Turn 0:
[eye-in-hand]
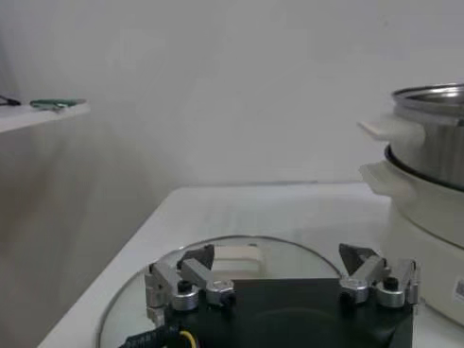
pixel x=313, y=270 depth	392 millimeters
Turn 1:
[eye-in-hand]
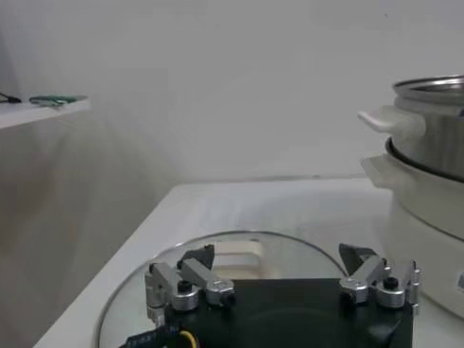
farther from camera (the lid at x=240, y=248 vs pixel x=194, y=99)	pixel x=194, y=99
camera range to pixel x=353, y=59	598 millimeters
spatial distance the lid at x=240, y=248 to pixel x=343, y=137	428 millimeters
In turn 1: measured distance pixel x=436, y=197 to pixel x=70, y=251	875 millimeters
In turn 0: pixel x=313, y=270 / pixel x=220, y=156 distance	381 millimeters
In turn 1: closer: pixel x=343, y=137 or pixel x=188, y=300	pixel x=188, y=300
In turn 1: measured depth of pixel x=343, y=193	599 millimeters
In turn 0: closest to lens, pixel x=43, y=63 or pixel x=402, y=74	pixel x=402, y=74
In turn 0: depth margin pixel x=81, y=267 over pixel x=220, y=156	157 millimeters
